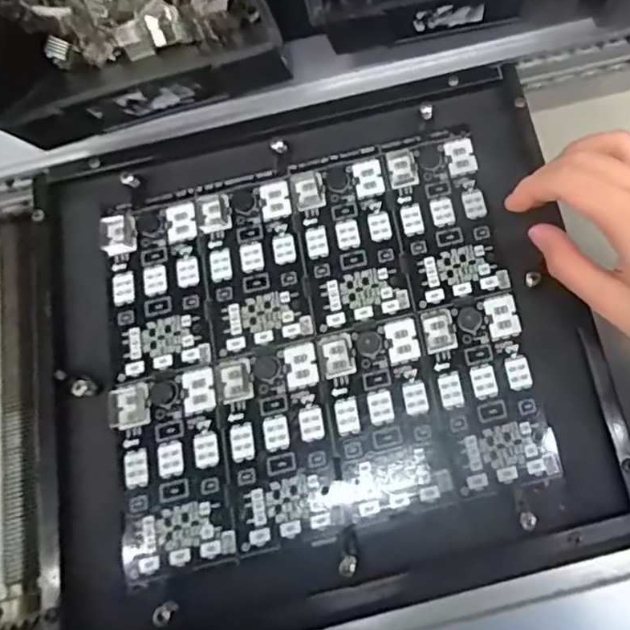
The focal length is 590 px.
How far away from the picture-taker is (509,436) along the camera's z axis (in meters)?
0.303

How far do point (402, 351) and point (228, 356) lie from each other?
0.317 ft

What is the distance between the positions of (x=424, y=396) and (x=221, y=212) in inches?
6.36

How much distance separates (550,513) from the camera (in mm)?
290

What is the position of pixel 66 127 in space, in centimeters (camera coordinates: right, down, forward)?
(-12.5, -10.1, 33.9)

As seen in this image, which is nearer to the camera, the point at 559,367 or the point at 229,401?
the point at 559,367

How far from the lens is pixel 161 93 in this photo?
0.326 m

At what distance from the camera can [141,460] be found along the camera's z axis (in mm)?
356

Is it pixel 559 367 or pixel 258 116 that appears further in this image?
pixel 258 116

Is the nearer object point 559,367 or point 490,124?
point 559,367

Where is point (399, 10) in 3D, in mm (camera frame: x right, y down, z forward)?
(43, -157, 284)

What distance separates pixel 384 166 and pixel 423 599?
0.231 metres

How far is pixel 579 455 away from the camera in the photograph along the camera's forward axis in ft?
0.950

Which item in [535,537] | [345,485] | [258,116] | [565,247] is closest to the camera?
[565,247]

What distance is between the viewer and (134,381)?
14.34 inches

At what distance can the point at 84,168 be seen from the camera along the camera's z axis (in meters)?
0.389

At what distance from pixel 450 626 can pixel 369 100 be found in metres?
0.290

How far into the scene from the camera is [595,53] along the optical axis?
1.088ft

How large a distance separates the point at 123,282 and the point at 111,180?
0.204 ft

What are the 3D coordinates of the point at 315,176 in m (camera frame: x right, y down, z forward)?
(0.003, -0.084, 0.355)

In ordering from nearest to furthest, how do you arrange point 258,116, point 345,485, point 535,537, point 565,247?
point 565,247
point 535,537
point 345,485
point 258,116

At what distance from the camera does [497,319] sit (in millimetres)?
313

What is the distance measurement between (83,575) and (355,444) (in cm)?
14.5
